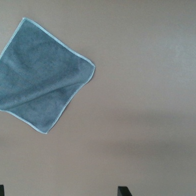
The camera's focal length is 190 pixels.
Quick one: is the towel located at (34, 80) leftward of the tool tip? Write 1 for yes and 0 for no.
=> 1
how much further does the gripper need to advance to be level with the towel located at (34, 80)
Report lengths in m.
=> approximately 0.360 metres
